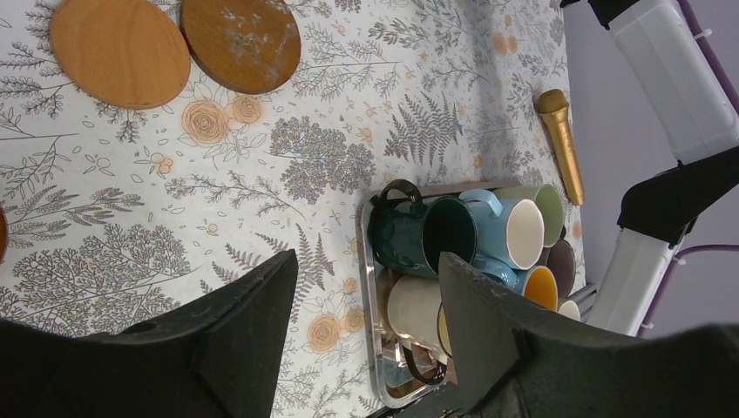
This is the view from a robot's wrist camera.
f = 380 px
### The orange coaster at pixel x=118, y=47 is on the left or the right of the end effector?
left

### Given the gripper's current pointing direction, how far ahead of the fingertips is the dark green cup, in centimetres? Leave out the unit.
14.7

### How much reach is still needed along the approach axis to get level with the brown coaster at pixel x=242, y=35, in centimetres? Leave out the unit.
25.8

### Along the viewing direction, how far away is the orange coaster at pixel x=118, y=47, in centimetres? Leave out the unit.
28.1

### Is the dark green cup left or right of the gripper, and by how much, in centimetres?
5.2 right

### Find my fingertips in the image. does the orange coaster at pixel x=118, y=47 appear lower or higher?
higher

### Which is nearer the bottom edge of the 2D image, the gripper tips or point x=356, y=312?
point x=356, y=312

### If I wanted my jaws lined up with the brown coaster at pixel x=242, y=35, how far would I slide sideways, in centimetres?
11.5 left

